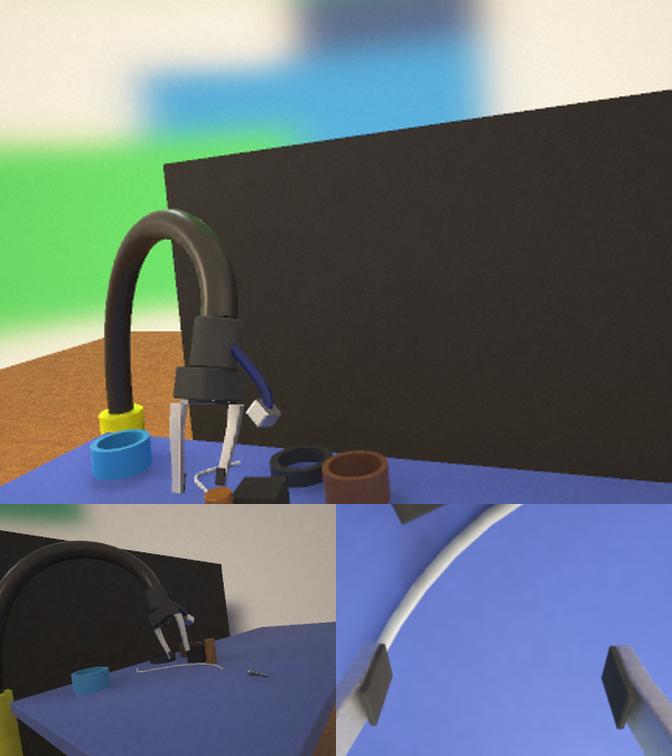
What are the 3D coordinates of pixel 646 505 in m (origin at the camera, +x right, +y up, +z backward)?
(0.064, 0.056, -0.166)

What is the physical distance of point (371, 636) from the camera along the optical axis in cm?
15.5

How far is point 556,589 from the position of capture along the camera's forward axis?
17.6cm

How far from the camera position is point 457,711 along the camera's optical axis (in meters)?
0.202

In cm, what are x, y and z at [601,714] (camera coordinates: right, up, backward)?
(6.9, -5.9, -25.5)

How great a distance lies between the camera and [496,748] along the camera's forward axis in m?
0.235

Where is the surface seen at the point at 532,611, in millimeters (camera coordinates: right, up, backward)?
(14, 9, -179)

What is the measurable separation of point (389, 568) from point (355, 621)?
0.028 meters

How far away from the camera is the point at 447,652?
17.5 cm

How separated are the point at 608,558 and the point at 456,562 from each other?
0.246 ft

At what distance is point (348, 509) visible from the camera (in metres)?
0.124

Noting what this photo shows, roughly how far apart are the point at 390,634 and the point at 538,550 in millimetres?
74

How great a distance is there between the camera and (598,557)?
174 millimetres

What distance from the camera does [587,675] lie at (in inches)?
8.80

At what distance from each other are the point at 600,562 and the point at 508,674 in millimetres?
76

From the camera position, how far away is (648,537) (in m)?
0.177
